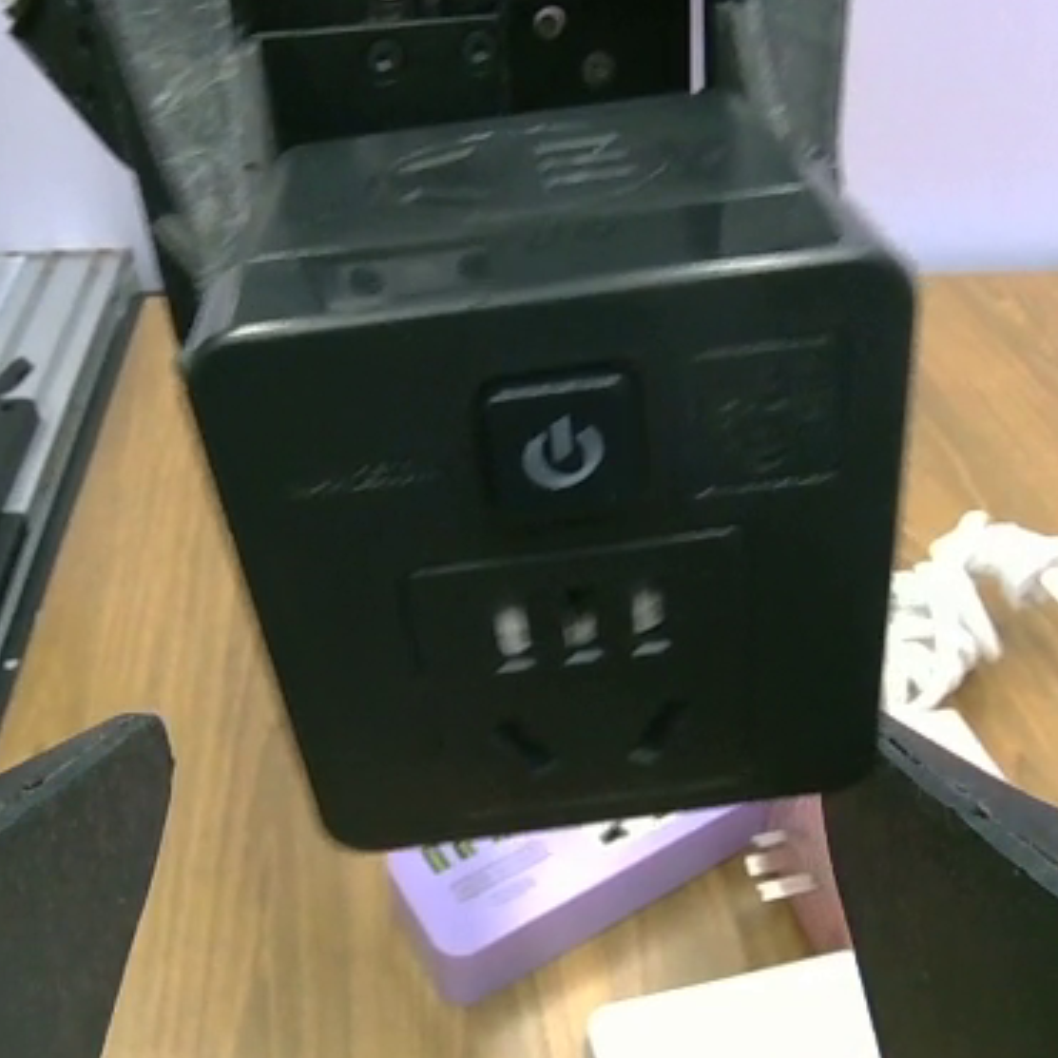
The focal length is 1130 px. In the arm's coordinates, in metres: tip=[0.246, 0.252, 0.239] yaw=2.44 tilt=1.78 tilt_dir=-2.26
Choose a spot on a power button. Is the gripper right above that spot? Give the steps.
Power button: pixel (566, 437)
Spot straight below the gripper: (491, 732)
Offset right in the picture ~ 0.005 m
Offset up in the picture ~ -0.027 m (as if seen from straight overhead; perspective puts the point's pixel above the landing spot)
Picture right, in the arm's axes = (cos(yaw), sin(yaw)) = (cos(2.44), sin(2.44)) = (-0.764, 0.645)
Picture up, in the arm's axes = (-sin(yaw), cos(yaw)) = (-0.645, -0.764)
Move = offset right * picture right + offset up * picture up = 0.005 * (-0.764, 0.645) + (-0.027) * (-0.645, -0.764) = (0.014, 0.024) m
Goal = tip + move = (0.246, 0.252) + (0.014, 0.024) = (0.260, 0.276) m
Distance to move = sqrt(0.014**2 + 0.024**2) = 0.028 m
Lined up (within 0.02 m)? 0.028 >= 0.02, so no
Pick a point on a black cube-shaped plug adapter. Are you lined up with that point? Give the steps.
Black cube-shaped plug adapter: pixel (546, 380)
Spot straight below the gripper: (491, 732)
Offset right in the picture ~ 0.003 m
Offset up in the picture ~ -0.026 m (as if seen from straight overhead; perspective puts the point's pixel above the landing spot)
Picture right, in the arm's axes = (cos(yaw), sin(yaw)) = (cos(2.44), sin(2.44)) = (-0.764, 0.645)
Picture up, in the arm's axes = (-sin(yaw), cos(yaw)) = (-0.645, -0.764)
Move = offset right * picture right + offset up * picture up = 0.003 * (-0.764, 0.645) + (-0.026) * (-0.645, -0.764) = (0.014, 0.022) m
Goal = tip + move = (0.246, 0.252) + (0.014, 0.022) = (0.260, 0.274) m
Distance to move = sqrt(0.014**2 + 0.022**2) = 0.026 m
Lined up (within 0.02 m)? 0.026 >= 0.02, so no
